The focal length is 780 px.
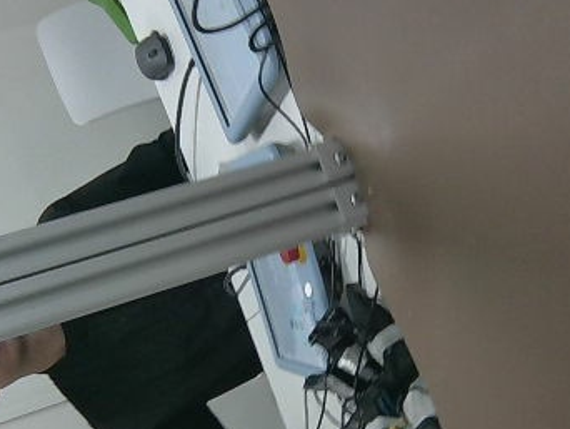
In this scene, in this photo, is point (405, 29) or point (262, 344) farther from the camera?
point (262, 344)

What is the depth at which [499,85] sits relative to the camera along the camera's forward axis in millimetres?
427

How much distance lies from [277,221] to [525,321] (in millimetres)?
195

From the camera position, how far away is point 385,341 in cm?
79.6

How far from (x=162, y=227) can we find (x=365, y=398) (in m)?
0.355

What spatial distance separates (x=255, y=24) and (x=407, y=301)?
415 millimetres

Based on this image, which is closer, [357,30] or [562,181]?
[562,181]

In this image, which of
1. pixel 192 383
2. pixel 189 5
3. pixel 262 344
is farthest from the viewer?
pixel 192 383

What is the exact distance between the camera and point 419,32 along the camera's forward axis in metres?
0.479

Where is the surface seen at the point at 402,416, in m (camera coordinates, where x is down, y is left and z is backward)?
(0.205, -0.120, -0.776)

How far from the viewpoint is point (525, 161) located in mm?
423

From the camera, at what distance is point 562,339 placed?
0.434 metres

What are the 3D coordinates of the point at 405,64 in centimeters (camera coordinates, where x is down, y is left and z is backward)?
(-9.4, -7.6, -50.0)

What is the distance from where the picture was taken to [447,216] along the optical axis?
502 mm

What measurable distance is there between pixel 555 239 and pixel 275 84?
0.529m

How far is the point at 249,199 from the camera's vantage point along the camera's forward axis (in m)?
0.565

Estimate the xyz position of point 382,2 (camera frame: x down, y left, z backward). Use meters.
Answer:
(-0.133, -0.061, -0.504)

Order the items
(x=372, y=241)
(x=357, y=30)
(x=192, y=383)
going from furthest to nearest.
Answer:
(x=192, y=383)
(x=372, y=241)
(x=357, y=30)

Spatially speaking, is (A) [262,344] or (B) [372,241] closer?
(B) [372,241]

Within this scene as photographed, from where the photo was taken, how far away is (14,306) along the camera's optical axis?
0.510 m

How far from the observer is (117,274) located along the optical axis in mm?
533

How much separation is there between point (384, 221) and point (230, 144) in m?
0.551

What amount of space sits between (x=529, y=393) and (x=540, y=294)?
72 millimetres
